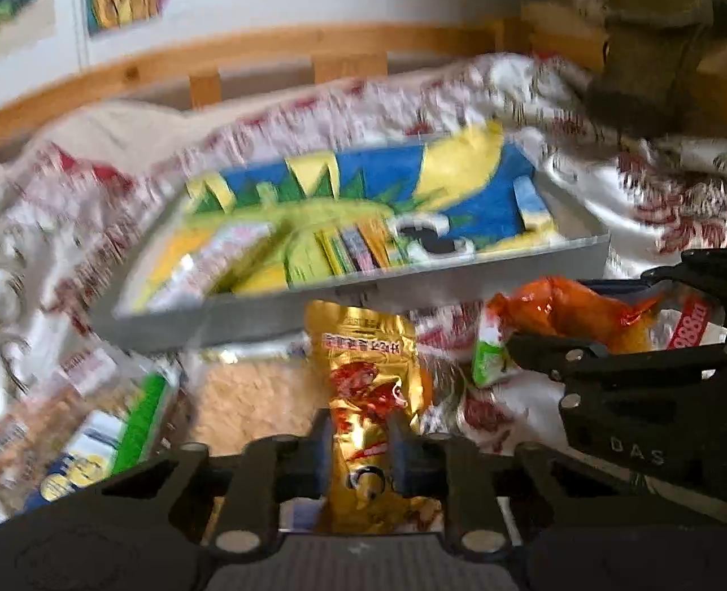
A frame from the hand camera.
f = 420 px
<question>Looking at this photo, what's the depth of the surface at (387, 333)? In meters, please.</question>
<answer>Close to 0.18 meters.</answer>
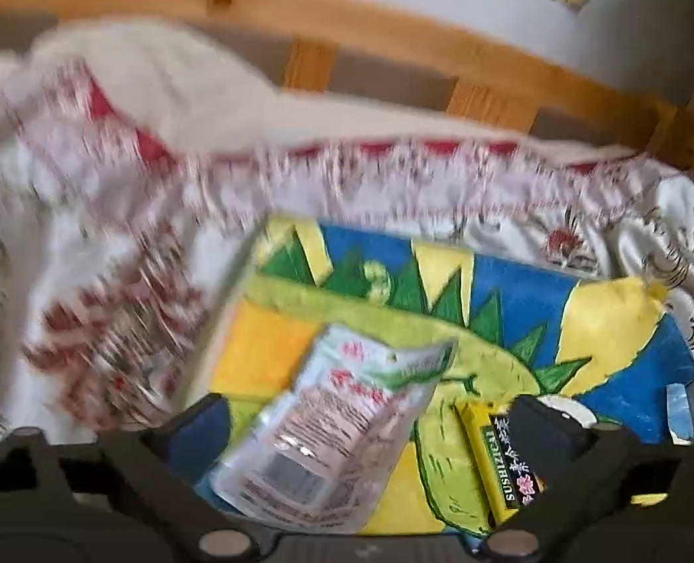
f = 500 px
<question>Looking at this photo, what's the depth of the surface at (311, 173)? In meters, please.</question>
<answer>Close to 0.43 meters.</answer>
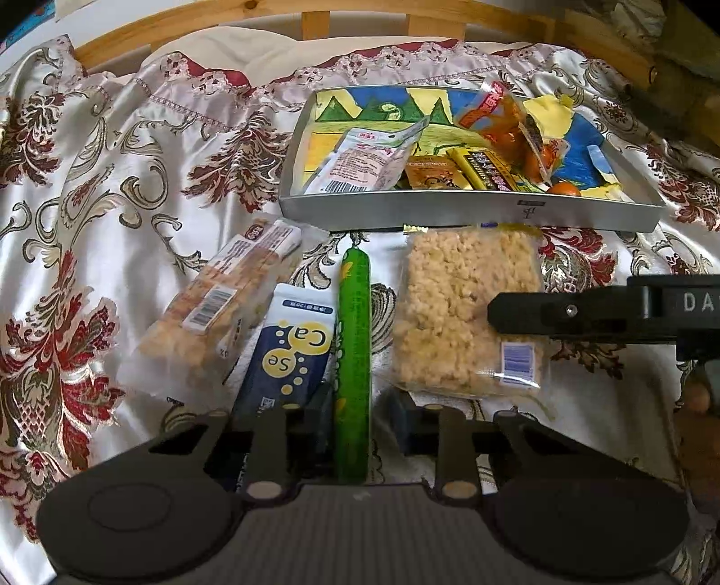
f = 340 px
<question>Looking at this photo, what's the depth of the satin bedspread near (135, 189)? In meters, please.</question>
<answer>Close to 0.22 meters.</answer>
